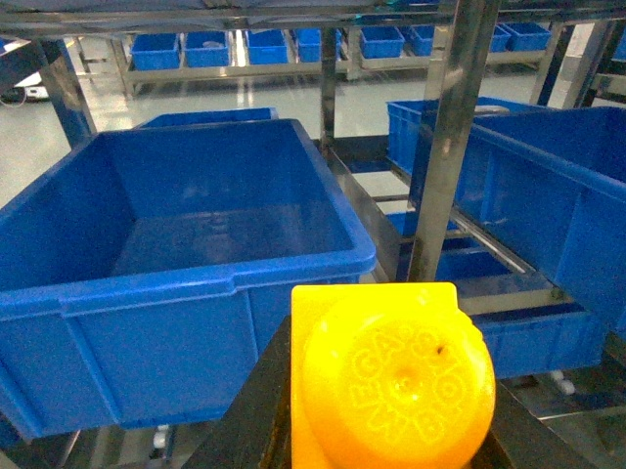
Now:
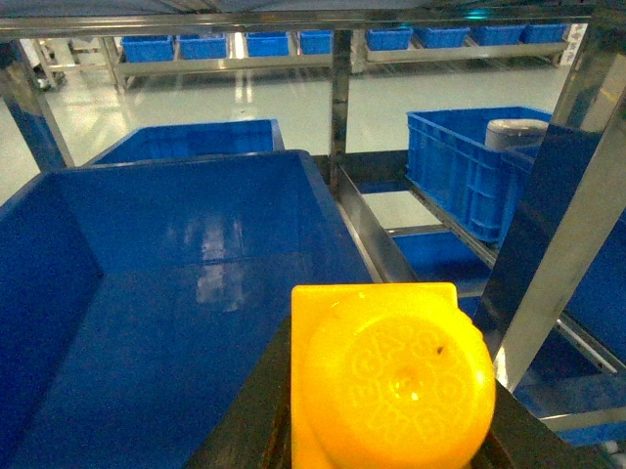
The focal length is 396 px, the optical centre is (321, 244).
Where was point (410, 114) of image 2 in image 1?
[389, 103]
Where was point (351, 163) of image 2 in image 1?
[339, 146]
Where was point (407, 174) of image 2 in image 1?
[387, 155]
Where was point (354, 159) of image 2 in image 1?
[342, 143]
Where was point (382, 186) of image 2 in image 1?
[367, 166]
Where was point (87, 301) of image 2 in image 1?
[125, 236]
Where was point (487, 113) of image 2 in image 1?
hidden
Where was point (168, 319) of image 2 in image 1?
[189, 247]
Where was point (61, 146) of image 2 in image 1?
[92, 129]
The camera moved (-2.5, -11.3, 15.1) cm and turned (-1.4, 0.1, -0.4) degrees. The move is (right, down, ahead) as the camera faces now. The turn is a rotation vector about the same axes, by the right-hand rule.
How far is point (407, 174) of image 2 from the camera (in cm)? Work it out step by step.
Same point in image 1: (387, 155)
Lens distortion: small
With the camera's turn undone = (387, 155) rotated by (1.4, -0.1, 0.4) degrees = (387, 145)
Parallax in y = 145 − 174 = -29 px
Pixels from centre = 145 − 244 = -99 px
Depth = (focal length × move down − pixels from centre × move ahead) ÷ parallax = (396 × (-11.3) − (-99) × 15.1) ÷ (-29) = (-4474.8 − (-1494.9)) ÷ (-29) = -2979.9 ÷ (-29) = 102.8 cm
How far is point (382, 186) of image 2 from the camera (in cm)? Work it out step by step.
Same point in image 1: (367, 166)
Lens distortion: small
With the camera's turn undone = (367, 166) rotated by (1.4, -0.1, 0.4) degrees = (367, 156)
Parallax in y = 156 − 186 = -30 px
Pixels from centre = 156 − 244 = -88 px
Depth = (focal length × move down − pixels from centre × move ahead) ÷ parallax = (396 × (-11.3) − (-88) × 15.1) ÷ (-30) = (-4474.8 − (-1328.8)) ÷ (-30) = -3146 ÷ (-30) = 104.9 cm
